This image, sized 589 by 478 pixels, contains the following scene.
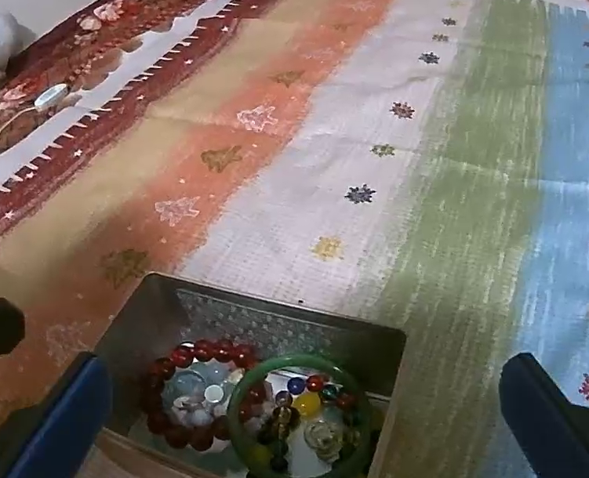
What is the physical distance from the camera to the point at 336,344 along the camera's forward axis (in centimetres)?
23.1

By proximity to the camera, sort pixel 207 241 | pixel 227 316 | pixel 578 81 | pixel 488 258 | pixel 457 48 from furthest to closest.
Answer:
pixel 457 48
pixel 578 81
pixel 207 241
pixel 488 258
pixel 227 316

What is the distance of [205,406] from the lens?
25.0cm

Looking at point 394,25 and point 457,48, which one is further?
point 394,25

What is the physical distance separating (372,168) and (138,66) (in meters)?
0.387

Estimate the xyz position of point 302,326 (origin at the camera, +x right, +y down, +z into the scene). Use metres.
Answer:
(0.004, 0.042, 0.231)

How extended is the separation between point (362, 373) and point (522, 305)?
4.53 inches

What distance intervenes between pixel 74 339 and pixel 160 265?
3.20 inches

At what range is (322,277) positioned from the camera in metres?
0.316

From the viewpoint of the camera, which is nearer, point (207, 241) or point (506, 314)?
point (506, 314)

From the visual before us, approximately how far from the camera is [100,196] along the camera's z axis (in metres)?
0.406

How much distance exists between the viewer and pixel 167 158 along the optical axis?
1.419ft

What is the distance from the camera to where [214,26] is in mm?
643

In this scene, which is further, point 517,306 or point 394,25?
point 394,25

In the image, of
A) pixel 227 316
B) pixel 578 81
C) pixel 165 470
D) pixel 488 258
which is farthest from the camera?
pixel 578 81

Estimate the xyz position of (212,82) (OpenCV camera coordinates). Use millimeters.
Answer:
(-94, -177, 523)

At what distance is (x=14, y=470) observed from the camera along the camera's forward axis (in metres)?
0.064

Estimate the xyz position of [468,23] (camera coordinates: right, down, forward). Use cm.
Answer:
(22.2, -27.7, 54.5)

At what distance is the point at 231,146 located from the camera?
16.84 inches

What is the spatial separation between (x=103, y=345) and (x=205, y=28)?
55.3 cm

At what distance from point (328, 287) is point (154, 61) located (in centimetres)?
44.6

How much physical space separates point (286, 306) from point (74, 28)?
755mm

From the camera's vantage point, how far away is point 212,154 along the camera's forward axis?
0.423 metres
